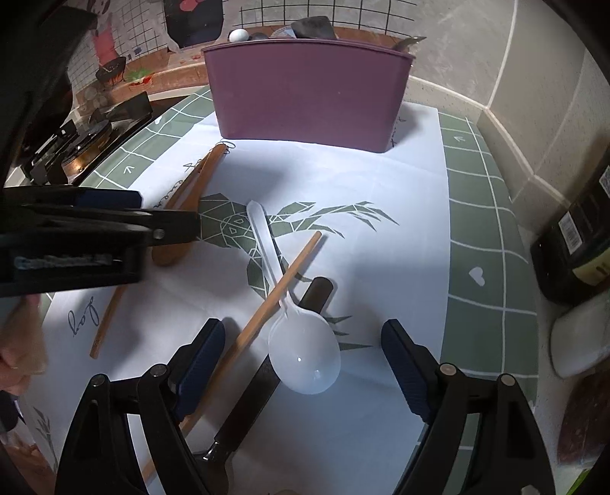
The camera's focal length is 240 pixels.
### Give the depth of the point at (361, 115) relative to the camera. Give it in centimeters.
Close to 17.4 cm.

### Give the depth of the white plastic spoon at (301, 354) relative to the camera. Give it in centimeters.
Close to 10.5 cm.

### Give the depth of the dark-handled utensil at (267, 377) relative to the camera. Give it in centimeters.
Close to 10.4 cm.

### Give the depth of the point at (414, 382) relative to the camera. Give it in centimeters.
Close to 7.1 cm.

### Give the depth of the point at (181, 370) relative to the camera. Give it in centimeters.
Close to 6.9 cm.

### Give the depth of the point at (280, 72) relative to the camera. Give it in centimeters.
Close to 15.0 cm.

